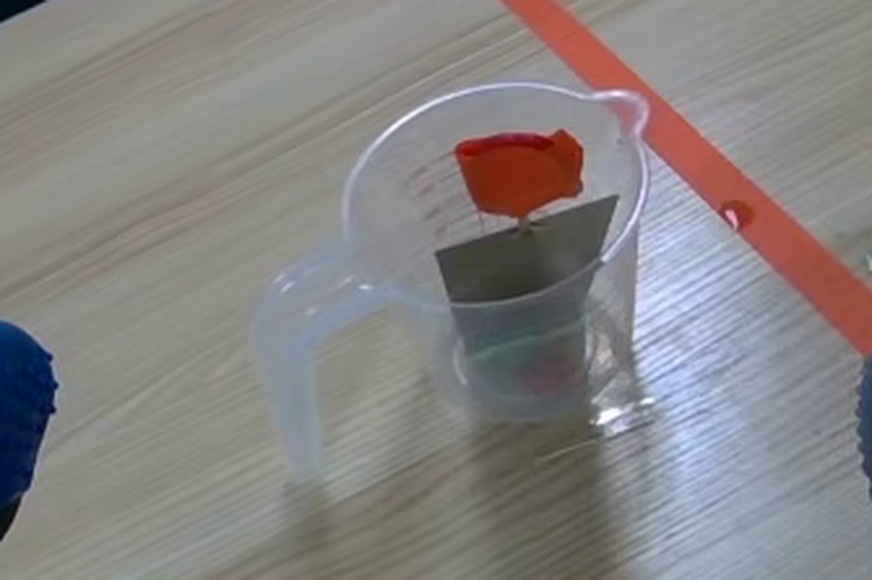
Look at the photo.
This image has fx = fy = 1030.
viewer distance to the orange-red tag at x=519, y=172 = 200 millimeters
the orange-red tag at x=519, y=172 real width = 23 millimeters
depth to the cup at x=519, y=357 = 313 millimeters
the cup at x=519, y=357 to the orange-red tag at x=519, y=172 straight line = 121 millimeters
